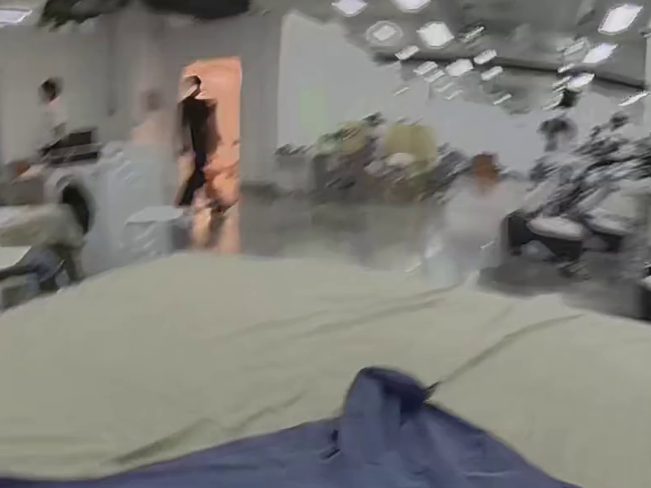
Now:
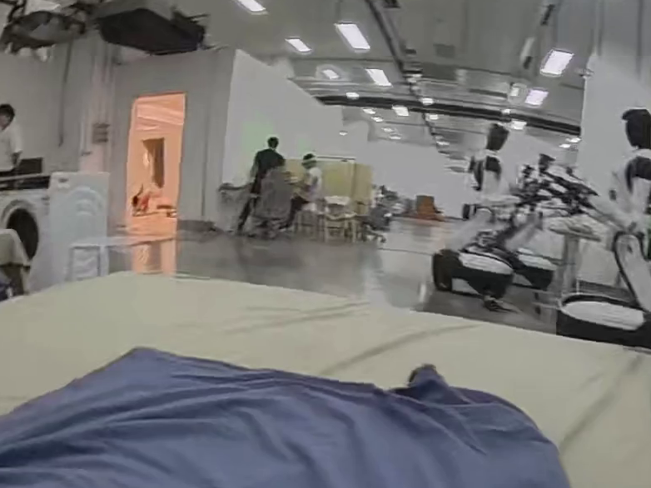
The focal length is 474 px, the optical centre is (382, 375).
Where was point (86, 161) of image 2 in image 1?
[138, 130]
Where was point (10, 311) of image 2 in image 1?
[52, 310]
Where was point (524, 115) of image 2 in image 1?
[588, 71]
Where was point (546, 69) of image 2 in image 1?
[608, 24]
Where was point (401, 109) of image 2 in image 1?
[460, 66]
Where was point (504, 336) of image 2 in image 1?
[599, 335]
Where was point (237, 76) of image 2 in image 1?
[287, 39]
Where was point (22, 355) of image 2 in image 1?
[64, 376]
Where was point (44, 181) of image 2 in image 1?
[94, 155]
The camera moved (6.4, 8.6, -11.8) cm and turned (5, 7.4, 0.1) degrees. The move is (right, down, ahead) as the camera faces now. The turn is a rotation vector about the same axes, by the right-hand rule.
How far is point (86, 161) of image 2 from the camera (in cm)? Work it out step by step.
Match in image 1: (138, 130)
Lens distortion: too large to triangulate
Depth by eye ≈ 637.2 cm
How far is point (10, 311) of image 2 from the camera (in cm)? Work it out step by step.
Match in image 1: (52, 310)
Lens distortion: too large to triangulate
Depth by eye ≈ 88.8 cm
